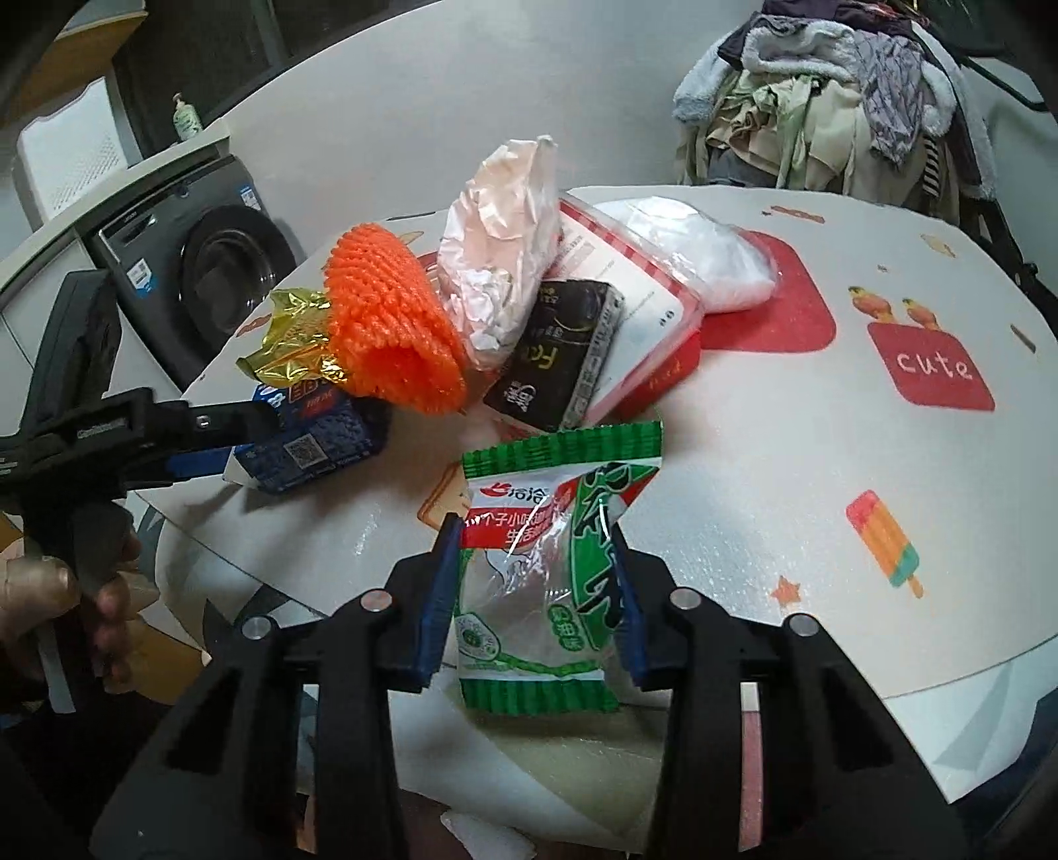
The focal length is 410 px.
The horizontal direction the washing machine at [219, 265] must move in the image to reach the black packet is right.
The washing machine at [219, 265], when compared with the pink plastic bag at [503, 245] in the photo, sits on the left.
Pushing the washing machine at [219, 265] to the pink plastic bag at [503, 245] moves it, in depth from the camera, closer
